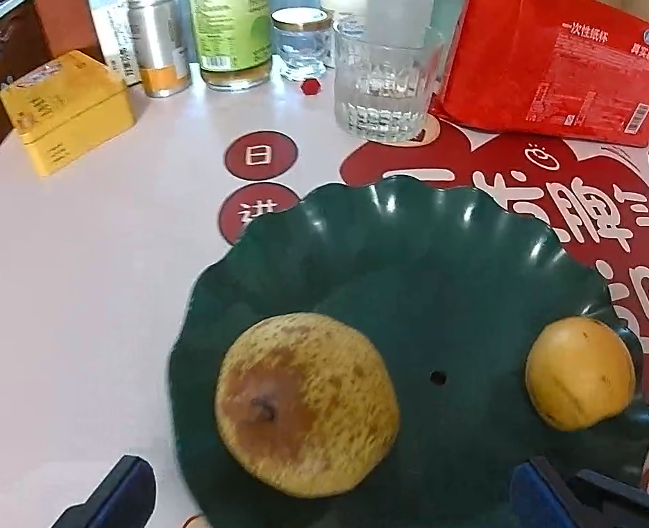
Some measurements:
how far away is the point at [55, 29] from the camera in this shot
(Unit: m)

Maybe 0.370 metres.

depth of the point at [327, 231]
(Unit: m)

The depth is 0.238 metres.

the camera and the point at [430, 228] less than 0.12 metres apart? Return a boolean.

false

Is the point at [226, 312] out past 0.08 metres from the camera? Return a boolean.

true

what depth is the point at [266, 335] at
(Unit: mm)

Depth: 147 millimetres.

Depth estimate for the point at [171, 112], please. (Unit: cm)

About 36.6 centimetres from the camera.

